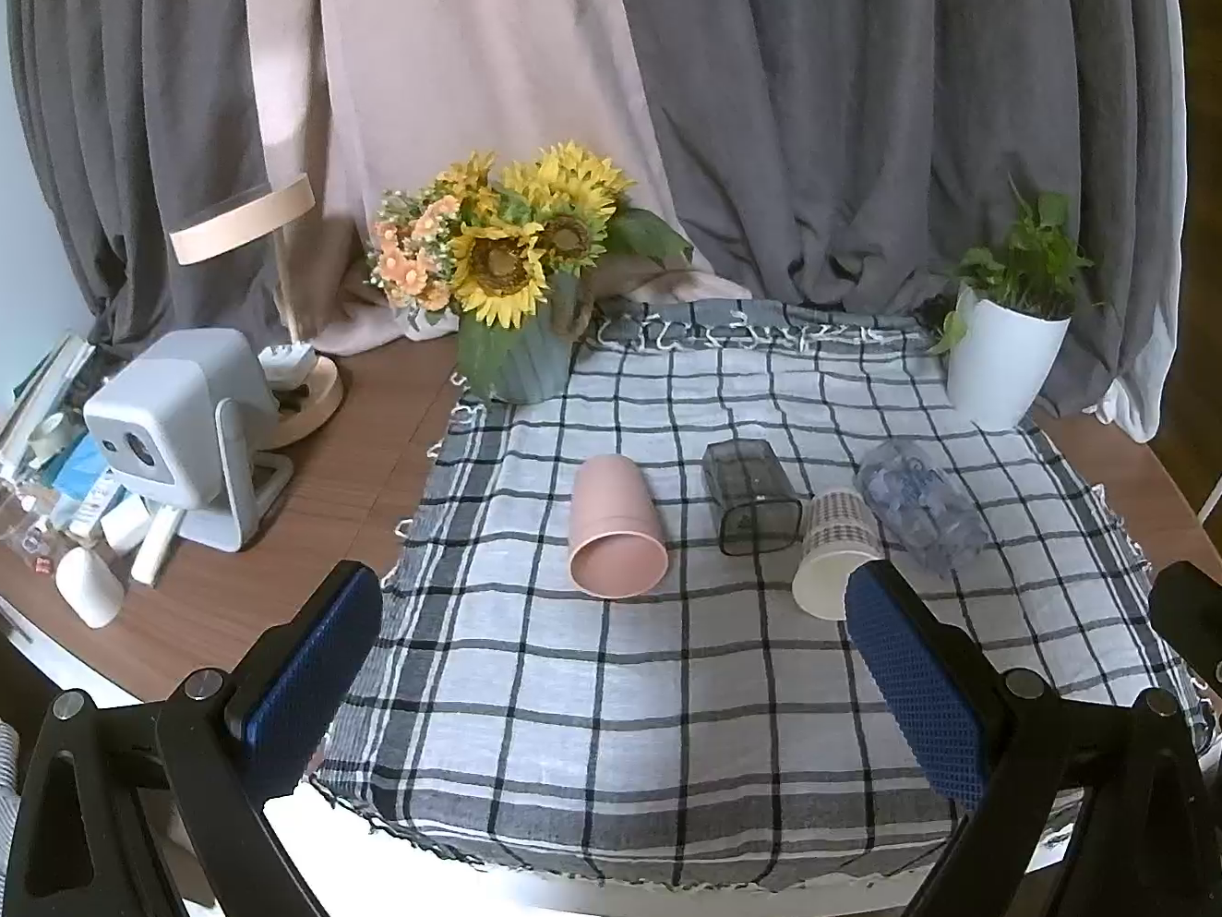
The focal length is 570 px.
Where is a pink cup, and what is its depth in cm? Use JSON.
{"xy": [601, 520], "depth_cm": 39.9}
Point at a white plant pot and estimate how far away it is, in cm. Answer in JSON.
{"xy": [1000, 362], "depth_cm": 50.2}
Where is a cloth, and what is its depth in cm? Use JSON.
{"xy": [693, 732], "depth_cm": 32.6}
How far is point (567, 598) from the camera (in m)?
0.423
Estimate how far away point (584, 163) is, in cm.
53.7
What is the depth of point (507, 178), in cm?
49.2
